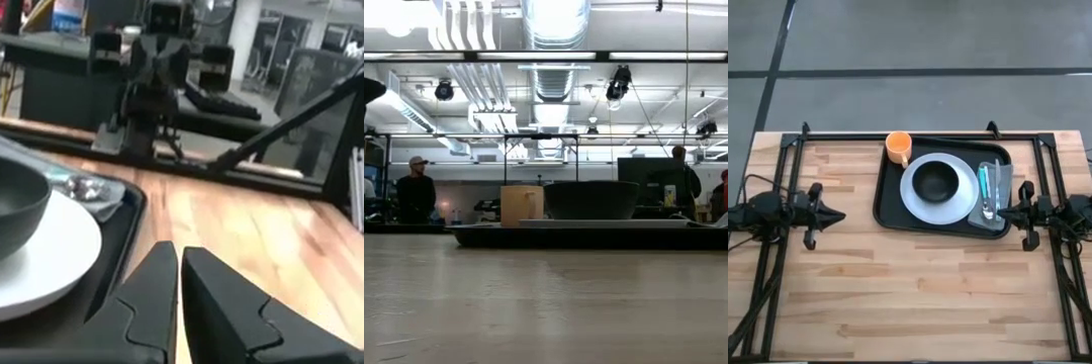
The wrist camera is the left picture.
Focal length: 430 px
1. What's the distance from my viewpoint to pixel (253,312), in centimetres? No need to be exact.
7 centimetres.
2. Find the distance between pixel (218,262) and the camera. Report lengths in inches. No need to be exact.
4 inches.
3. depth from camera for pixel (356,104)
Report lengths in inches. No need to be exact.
35 inches.
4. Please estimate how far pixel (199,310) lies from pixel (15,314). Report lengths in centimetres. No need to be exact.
30 centimetres.
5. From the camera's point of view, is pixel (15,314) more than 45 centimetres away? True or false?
False.
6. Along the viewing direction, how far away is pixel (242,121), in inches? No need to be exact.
55 inches.
